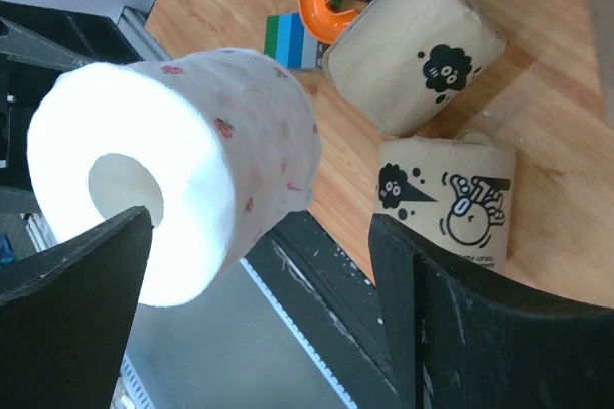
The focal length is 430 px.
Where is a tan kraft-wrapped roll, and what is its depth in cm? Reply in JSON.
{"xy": [420, 42], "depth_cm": 34.0}
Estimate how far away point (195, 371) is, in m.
0.655
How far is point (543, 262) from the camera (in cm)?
37.7
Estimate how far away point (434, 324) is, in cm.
8.7
